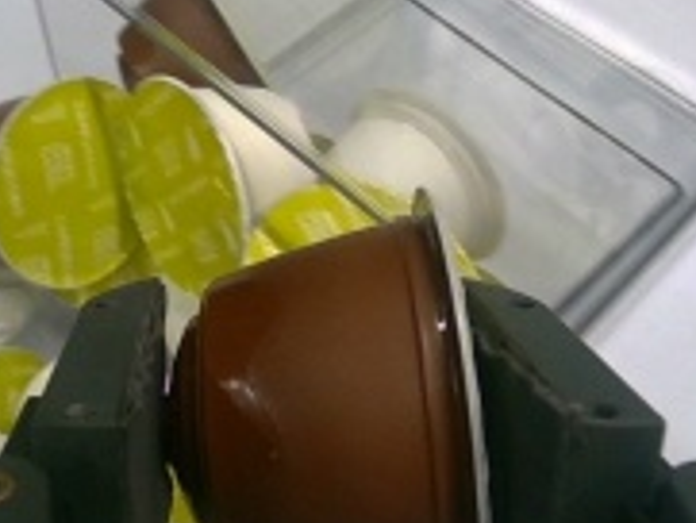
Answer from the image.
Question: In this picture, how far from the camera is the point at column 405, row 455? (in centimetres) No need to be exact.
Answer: 8 cm

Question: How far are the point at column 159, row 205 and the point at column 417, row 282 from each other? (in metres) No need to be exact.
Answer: 0.13 m

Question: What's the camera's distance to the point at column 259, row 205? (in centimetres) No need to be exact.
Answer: 18 cm

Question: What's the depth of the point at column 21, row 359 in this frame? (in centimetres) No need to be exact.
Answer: 20 cm

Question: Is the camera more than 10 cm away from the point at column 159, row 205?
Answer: Yes

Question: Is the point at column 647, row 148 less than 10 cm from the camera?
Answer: No

